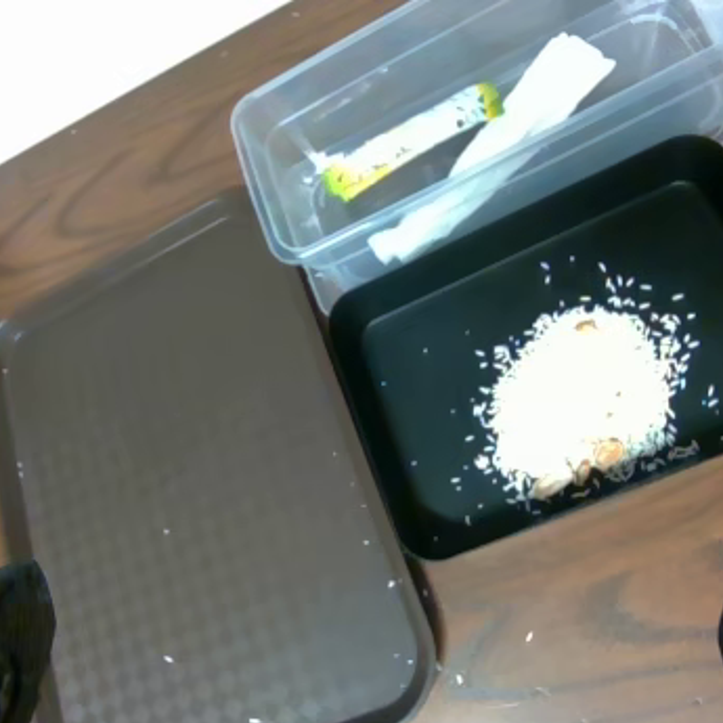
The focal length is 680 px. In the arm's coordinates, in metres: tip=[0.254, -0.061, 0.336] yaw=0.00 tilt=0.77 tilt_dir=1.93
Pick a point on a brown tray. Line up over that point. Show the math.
Brown tray: pixel (195, 514)
Spot straight below the gripper: (563, 582)
Offset right in the image ~ -0.257 m
Offset up in the image ~ 0.045 m
Image right, in the arm's axes = (cos(yaw), sin(yaw)) = (cos(0.00), sin(0.00)) = (1.000, 0.000)
Image up, in the arm's axes = (-sin(yaw), cos(yaw)) = (0.000, 1.000)
Move = offset right * image right + offset up * image up = -0.257 * (1.000, 0.000) + 0.045 * (0.000, 1.000) = (-0.257, 0.045) m
Target = tip + move = (0.254, -0.061) + (-0.257, 0.045) = (-0.003, -0.016) m
Distance to move = sqrt((-0.257)**2 + 0.045**2) = 0.261 m
Lined up before moving (within 0.02 m)? 0.261 >= 0.02, so no
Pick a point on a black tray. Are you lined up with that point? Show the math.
Black tray: pixel (661, 218)
Spot straight below the gripper: (563, 582)
Offset right in the image ~ 0.078 m
Offset up in the image ~ 0.228 m
Image right, in the arm's axes = (cos(yaw), sin(yaw)) = (cos(0.00), sin(0.00)) = (1.000, 0.000)
Image up, in the arm's axes = (-sin(yaw), cos(yaw)) = (0.000, 1.000)
Move = offset right * image right + offset up * image up = 0.078 * (1.000, 0.000) + 0.228 * (0.000, 1.000) = (0.078, 0.228) m
Target = tip + move = (0.254, -0.061) + (0.078, 0.228) = (0.332, 0.167) m
Distance to move = sqrt(0.078**2 + 0.228**2) = 0.241 m
Lined up (within 0.02 m)? 0.241 >= 0.02, so no
